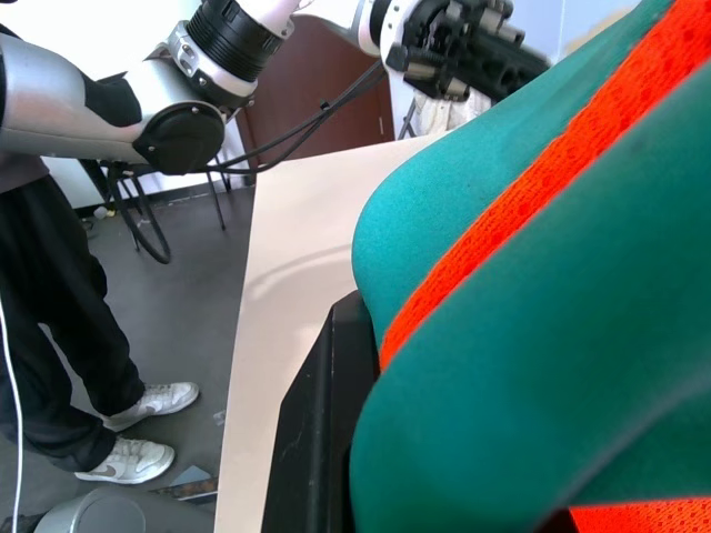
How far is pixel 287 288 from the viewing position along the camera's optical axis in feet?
1.343

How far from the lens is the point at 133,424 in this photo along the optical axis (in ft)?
3.428

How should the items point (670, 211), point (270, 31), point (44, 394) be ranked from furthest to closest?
point (44, 394)
point (270, 31)
point (670, 211)

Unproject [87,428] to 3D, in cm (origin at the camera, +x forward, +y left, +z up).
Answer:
(89.0, 53.9, -33.4)

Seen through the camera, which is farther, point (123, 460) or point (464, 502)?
point (123, 460)

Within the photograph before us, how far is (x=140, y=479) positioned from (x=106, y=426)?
15.1cm

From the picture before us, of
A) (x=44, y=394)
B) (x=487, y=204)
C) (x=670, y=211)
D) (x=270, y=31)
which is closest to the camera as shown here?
(x=670, y=211)

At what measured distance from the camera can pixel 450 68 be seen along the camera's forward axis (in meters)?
0.254

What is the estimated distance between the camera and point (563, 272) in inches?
1.77

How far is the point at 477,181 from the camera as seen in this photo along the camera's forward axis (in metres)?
0.067

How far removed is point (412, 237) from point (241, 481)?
0.800 feet

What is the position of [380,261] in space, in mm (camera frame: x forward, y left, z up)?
(74, -5, 1)

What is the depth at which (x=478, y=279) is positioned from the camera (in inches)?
2.04

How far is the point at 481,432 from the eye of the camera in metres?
0.049

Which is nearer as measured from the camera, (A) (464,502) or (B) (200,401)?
(A) (464,502)

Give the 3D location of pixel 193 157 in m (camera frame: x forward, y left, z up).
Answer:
(0.342, 0.122, 0.085)

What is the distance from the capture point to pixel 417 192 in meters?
0.073

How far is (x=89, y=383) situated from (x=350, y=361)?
107.5cm

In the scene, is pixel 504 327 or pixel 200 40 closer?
pixel 504 327

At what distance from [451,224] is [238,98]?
11.96 inches

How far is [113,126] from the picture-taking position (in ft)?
0.947

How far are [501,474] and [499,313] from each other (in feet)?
0.060
